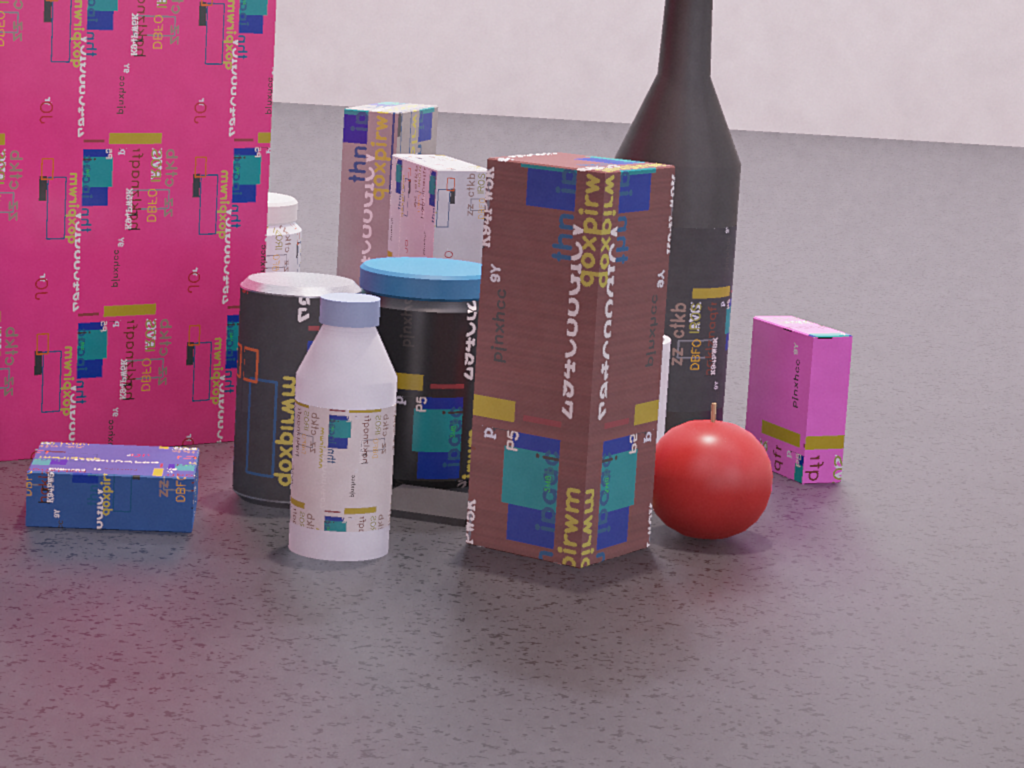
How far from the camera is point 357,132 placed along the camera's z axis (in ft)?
5.737

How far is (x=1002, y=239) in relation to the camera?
297.2 cm

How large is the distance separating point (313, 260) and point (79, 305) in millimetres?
930

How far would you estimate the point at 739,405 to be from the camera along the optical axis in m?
1.841

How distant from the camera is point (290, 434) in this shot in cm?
143.6

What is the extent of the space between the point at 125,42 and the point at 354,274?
0.294 m

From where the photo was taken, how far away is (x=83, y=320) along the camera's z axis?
1.539 m

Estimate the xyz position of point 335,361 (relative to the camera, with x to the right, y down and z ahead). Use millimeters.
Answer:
(-88, -11, 1327)

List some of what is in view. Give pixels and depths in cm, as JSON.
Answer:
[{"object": "tile", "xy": [429, 505], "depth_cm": 145.6}]

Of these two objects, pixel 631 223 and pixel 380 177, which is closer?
pixel 631 223

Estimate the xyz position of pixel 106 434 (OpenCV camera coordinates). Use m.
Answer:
(-0.238, 0.030, 1.562)

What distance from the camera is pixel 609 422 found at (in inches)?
53.30

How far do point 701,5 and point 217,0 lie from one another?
28.4 centimetres

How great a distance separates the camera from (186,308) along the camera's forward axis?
1580 millimetres

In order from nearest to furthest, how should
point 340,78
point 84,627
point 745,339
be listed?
1. point 84,627
2. point 745,339
3. point 340,78

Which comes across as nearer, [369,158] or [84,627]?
[84,627]

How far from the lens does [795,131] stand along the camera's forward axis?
14.316 feet

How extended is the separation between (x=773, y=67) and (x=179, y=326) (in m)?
2.878
